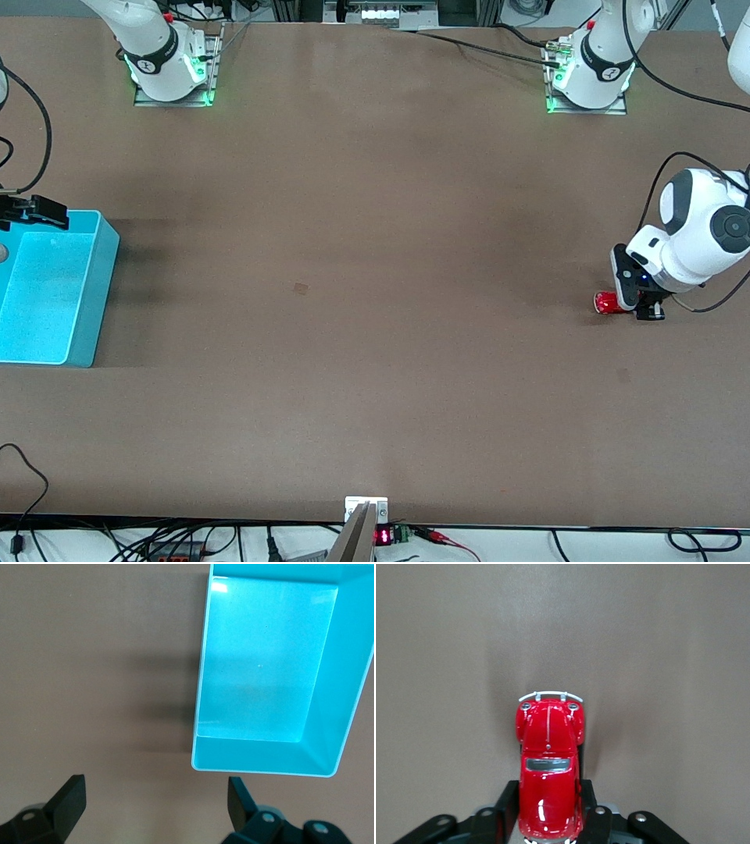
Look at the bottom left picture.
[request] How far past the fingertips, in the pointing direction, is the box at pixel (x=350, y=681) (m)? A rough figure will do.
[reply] 0.21 m
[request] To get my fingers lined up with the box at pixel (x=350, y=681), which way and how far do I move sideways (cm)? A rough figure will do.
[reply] 28 cm to the right
